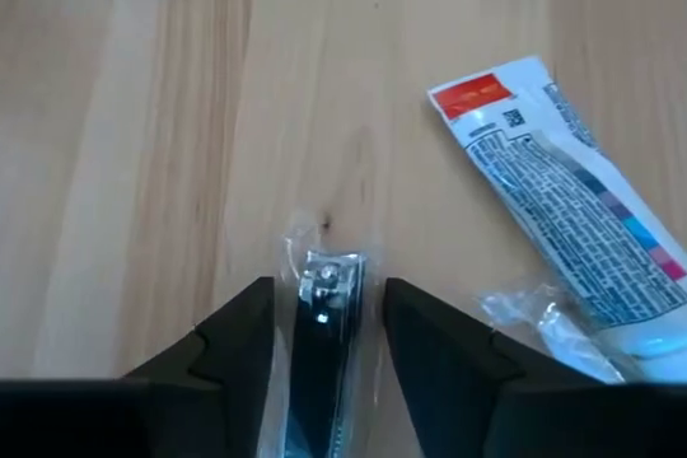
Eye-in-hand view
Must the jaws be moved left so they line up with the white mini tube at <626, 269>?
Nope

